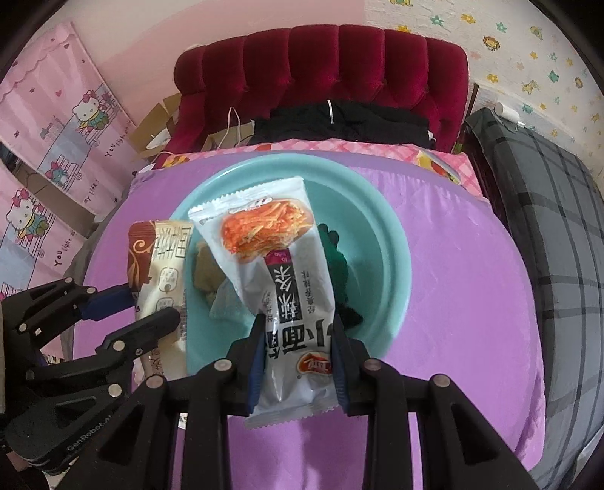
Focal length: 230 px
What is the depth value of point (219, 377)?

7.0 centimetres

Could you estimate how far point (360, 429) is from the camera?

21.0 centimetres

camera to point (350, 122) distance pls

69.9 centimetres

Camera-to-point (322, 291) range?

11.2 centimetres

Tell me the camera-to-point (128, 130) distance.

97.2 centimetres

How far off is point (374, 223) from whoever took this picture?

22.4 centimetres

